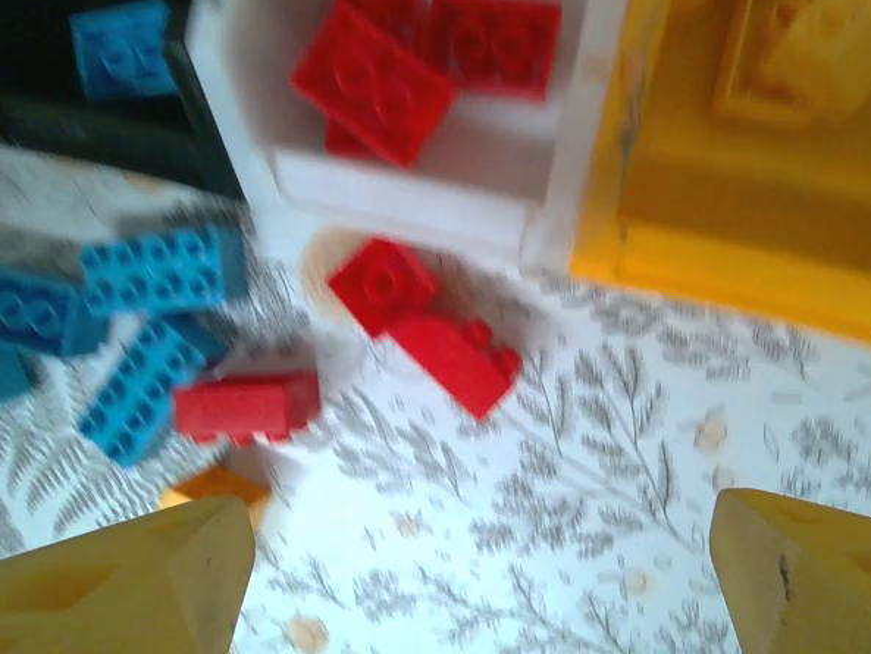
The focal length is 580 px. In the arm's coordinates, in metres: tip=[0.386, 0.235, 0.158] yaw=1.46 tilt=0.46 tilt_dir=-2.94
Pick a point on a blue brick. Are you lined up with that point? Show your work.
Blue brick: pixel (191, 268)
Spot straight below the gripper: (529, 387)
Offset right in the picture: about -0.136 m
Offset up in the picture: about 0.050 m
Picture right, in the arm's axes = (cos(yaw), sin(yaw)) = (cos(1.46), sin(1.46)) = (0.111, 0.994)
Picture up, in the arm's axes = (-sin(yaw), cos(yaw)) = (-0.994, 0.111)
Move = offset right * picture right + offset up * picture up = -0.136 * (0.111, 0.994) + 0.050 * (-0.994, 0.111) = (-0.065, -0.130) m
Goal = tip + move = (0.386, 0.235) + (-0.065, -0.130) = (0.321, 0.105) m
Distance to move = sqrt((-0.065)^2 + (-0.130)^2) = 0.145 m
Lined up (within 0.02 m)? 0.145 >= 0.02, so no
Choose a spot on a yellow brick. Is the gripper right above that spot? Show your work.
Yellow brick: pixel (843, 44)
Spot straight below the gripper: (529, 387)
Offset right in the picture: about 0.096 m
Offset up in the picture: about 0.108 m
Picture right, in the arm's axes = (cos(yaw), sin(yaw)) = (cos(1.46), sin(1.46)) = (0.111, 0.994)
Picture up, in the arm's axes = (-sin(yaw), cos(yaw)) = (-0.994, 0.111)
Move = offset right * picture right + offset up * picture up = 0.096 * (0.111, 0.994) + 0.108 * (-0.994, 0.111) = (-0.097, 0.107) m
Goal = tip + move = (0.386, 0.235) + (-0.097, 0.107) = (0.289, 0.342) m
Distance to move = sqrt((-0.097)^2 + 0.107^2) = 0.144 m
Lined up (within 0.02 m)? 0.144 >= 0.02, so no
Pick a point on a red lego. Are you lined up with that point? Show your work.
Red lego: pixel (494, 43)
Spot straight below the gripper: (529, 387)
Offset right in the picture: about -0.009 m
Offset up in the picture: about 0.129 m
Picture right, in the arm's axes = (cos(yaw), sin(yaw)) = (cos(1.46), sin(1.46)) = (0.111, 0.994)
Picture up, in the arm's axes = (-sin(yaw), cos(yaw)) = (-0.994, 0.111)
Move = offset right * picture right + offset up * picture up = -0.009 * (0.111, 0.994) + 0.129 * (-0.994, 0.111) = (-0.129, 0.005) m
Goal = tip + move = (0.386, 0.235) + (-0.129, 0.005) = (0.257, 0.240) m
Distance to move = sqrt((-0.129)^2 + 0.005^2) = 0.129 m
Lined up (within 0.02 m)? 0.129 >= 0.02, so no
